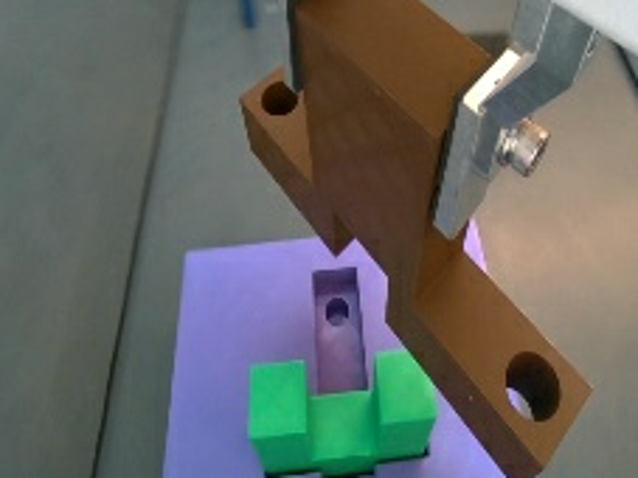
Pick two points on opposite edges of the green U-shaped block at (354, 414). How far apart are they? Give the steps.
Physical span ≈ 10.0 cm
Edge pixels: (247, 425), (435, 407)
Apparent span = sqrt((435 - 247)^2 + (425 - 407)^2) = 189 px
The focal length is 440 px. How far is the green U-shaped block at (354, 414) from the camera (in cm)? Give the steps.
Depth = focal length * physical span / apparent span = 440 * 10.0 / 189 = 23.3 cm
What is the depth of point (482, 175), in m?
0.127
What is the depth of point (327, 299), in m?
0.347
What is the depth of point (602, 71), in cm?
51.1
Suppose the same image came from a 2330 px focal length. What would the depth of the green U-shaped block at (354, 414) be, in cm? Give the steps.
Depth = focal length * physical span / apparent span = 2330 * 10.0 / 189 = 123.3 cm
